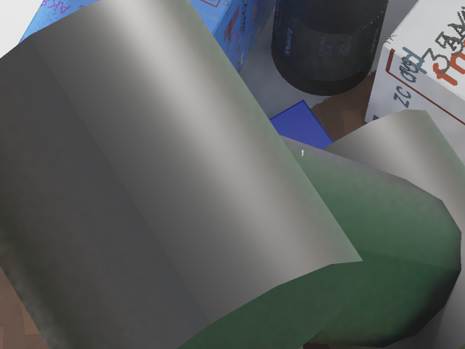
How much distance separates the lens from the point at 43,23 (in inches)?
27.56

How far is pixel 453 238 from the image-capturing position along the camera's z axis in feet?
1.859

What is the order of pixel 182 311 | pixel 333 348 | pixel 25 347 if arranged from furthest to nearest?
pixel 25 347 → pixel 333 348 → pixel 182 311

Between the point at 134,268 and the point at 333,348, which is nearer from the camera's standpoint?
the point at 134,268

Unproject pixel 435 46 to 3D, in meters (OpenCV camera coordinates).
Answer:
(0.076, -0.048, 0.723)

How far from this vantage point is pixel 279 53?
0.783m

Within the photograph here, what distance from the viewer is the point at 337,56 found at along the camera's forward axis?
0.759m

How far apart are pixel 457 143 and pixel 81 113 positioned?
373 mm

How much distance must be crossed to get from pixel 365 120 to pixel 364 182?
0.287m

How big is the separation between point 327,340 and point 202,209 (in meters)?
0.137

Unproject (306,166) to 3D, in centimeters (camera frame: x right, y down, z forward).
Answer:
(1.8, -0.2, 45.9)

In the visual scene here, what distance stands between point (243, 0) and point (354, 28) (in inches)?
1.78

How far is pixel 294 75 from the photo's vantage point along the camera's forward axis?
78.6 centimetres

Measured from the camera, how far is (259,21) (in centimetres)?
78.6

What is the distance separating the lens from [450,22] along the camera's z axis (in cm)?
72.7

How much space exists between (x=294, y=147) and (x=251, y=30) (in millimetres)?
314

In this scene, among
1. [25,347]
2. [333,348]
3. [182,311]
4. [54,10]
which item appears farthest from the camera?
[25,347]

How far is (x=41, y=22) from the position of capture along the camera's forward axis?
70.0cm

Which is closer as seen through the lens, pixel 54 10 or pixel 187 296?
pixel 187 296

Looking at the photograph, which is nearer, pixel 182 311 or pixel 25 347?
pixel 182 311

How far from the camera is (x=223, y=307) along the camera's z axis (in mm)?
383

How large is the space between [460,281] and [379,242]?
0.262ft

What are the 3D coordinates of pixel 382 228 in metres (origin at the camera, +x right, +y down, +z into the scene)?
(0.039, 0.014, 0.500)
